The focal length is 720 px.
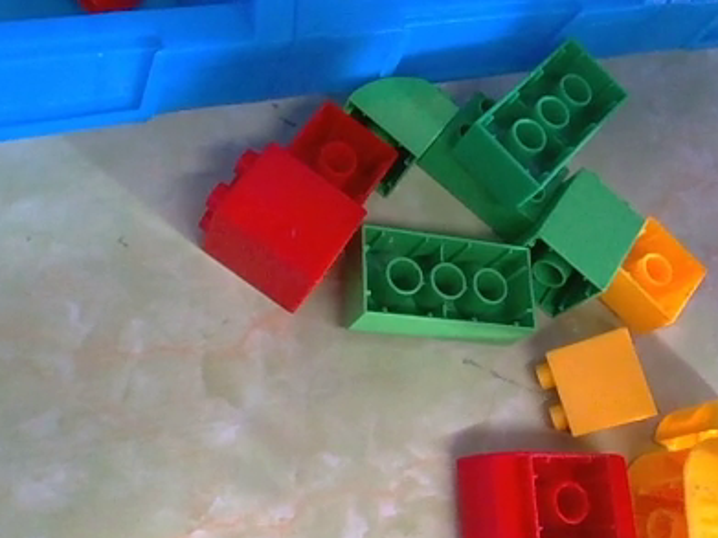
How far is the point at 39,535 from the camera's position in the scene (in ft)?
0.64

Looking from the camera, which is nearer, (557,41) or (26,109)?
(26,109)

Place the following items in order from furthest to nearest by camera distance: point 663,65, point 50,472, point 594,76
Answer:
point 663,65
point 594,76
point 50,472

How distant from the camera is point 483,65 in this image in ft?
0.92

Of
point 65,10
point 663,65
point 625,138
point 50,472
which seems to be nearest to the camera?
point 50,472

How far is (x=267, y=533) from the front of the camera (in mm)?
216

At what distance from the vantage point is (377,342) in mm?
253

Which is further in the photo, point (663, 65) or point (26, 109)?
point (663, 65)

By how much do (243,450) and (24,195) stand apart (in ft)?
0.35

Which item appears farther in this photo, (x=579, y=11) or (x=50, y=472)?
(x=579, y=11)

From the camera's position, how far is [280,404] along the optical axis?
0.23 m

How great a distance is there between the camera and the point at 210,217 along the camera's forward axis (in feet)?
0.77

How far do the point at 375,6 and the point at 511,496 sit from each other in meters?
0.16

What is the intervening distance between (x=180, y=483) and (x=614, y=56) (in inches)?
9.76

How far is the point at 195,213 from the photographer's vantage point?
24.8 centimetres

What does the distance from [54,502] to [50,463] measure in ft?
0.04

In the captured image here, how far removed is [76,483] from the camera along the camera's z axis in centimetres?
20.3

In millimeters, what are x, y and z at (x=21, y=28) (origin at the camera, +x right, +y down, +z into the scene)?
(-88, -62, 187)

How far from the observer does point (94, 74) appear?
0.20m

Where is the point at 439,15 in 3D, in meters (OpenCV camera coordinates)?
(0.026, -0.082, 0.244)

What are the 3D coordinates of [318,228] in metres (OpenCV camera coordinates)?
(-0.013, -0.012, 0.226)

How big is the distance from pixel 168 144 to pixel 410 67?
0.293 ft

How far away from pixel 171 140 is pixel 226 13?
0.06m
